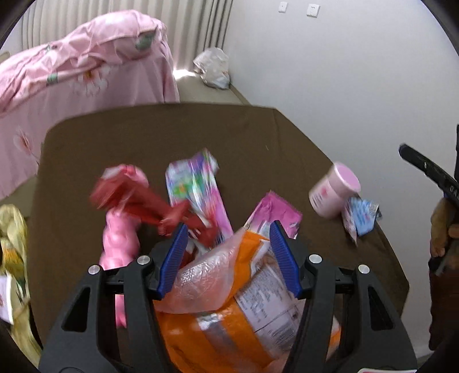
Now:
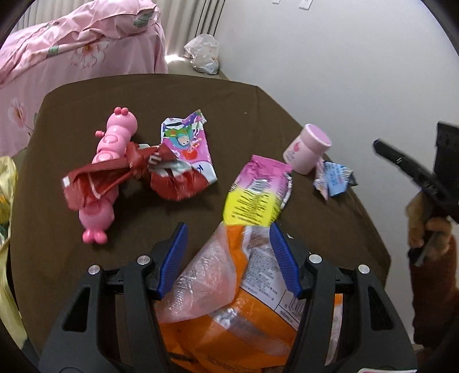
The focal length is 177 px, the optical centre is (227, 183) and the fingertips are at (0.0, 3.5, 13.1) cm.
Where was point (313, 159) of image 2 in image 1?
[341, 203]
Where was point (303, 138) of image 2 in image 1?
[331, 181]
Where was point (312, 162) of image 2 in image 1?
[339, 206]
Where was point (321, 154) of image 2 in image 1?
[348, 197]
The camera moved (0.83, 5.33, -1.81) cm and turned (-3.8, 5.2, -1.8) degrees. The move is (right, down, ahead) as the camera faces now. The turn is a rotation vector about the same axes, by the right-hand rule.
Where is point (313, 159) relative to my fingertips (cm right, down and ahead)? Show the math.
Same point in image 1: (341, 203)
Lens distortion: too large to triangulate
Depth: about 23.9 cm
Right of the camera: about 12.8 cm
Down from the camera: about -3.6 cm
Offset = (right, down, depth) - fingertips = (12.8, -3.6, 23.9) - (0.0, 3.5, 13.1) = (12.8, -7.1, 10.8) cm
If I closed now, would that point be between the fingertips? no
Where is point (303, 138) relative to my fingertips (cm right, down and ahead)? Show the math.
Same point in image 1: (331, 181)
Lens distortion: too large to triangulate
Depth: about 23.3 cm
Right of the camera: about 10.9 cm
Down from the camera: about -6.5 cm
Offset = (right, down, depth) - fingertips = (10.9, -6.5, 23.3) - (0.0, 3.5, 13.1) = (10.9, -10.0, 10.2) cm
If I closed now, would that point be between the fingertips? no
